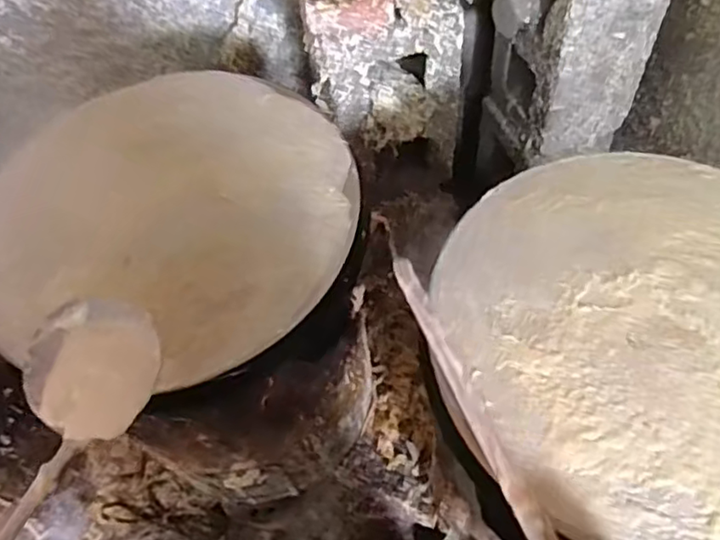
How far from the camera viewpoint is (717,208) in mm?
582

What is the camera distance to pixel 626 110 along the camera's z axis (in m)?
1.11

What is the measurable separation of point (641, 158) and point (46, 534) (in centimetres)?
89.0

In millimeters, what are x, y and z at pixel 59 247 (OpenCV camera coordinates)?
(-282, -22, 617)

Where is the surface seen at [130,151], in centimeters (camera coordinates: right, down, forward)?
(-23.1, -12.1, 65.3)

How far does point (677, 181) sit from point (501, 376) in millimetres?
273

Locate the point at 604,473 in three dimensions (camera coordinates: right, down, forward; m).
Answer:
(0.186, 0.152, 0.478)

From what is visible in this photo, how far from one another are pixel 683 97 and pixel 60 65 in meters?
1.07

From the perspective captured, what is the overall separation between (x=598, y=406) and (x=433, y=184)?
2.318 ft

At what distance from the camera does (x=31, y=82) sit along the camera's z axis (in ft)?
3.31

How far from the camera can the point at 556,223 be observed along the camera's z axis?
0.60 m

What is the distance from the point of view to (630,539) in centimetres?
45.9

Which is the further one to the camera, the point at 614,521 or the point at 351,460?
the point at 351,460

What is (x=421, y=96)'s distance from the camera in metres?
0.93

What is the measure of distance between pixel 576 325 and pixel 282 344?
0.26m

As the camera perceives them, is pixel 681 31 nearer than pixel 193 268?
No

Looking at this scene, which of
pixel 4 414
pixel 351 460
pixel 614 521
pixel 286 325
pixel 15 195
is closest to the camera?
pixel 614 521

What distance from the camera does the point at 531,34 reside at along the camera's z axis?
38.51 inches

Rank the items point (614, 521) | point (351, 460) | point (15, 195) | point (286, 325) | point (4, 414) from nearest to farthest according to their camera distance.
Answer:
1. point (614, 521)
2. point (286, 325)
3. point (15, 195)
4. point (4, 414)
5. point (351, 460)

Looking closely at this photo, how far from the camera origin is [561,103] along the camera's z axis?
1.04 m

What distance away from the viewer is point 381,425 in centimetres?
101.7

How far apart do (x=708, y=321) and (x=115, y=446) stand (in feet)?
2.74

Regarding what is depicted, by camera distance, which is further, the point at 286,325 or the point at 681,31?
the point at 681,31
